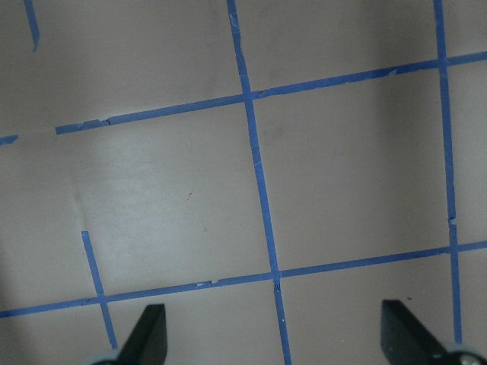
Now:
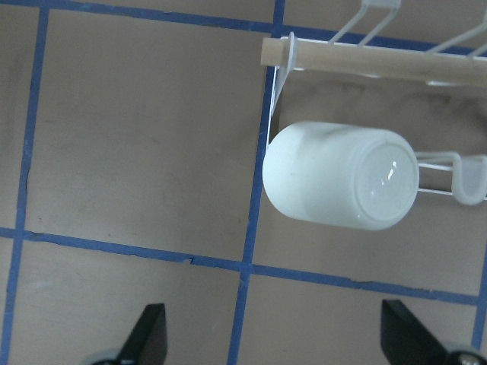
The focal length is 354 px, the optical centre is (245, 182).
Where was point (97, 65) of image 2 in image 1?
out of view
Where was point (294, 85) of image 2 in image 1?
out of view
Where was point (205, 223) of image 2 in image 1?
[399, 37]
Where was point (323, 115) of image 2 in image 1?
out of view
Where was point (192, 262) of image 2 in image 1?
[396, 73]
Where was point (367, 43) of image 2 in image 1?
out of view
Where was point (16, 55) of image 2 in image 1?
out of view
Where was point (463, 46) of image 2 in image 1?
out of view
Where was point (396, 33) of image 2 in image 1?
out of view
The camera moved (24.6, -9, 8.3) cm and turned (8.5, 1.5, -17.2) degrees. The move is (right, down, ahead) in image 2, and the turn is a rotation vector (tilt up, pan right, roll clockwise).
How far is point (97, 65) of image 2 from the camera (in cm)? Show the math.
Same point in image 1: out of view, so can't triangulate
Estimated depth ≈ 35.5 cm
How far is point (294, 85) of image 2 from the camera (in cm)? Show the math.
Same point in image 1: out of view, so can't triangulate
Estimated depth ≈ 34.6 cm
